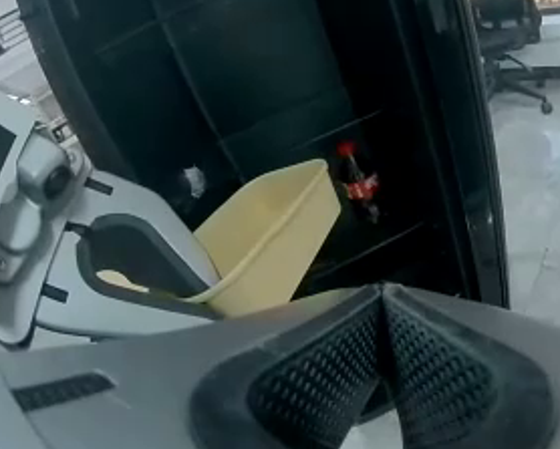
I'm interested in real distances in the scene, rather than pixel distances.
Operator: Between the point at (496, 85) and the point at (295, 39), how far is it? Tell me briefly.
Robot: About 151.3 centimeters.
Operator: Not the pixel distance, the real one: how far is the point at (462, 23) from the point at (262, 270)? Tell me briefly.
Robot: About 25.8 centimeters, straight-line.
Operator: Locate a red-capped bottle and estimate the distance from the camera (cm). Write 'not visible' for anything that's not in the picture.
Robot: (355, 182), 46.4 centimeters
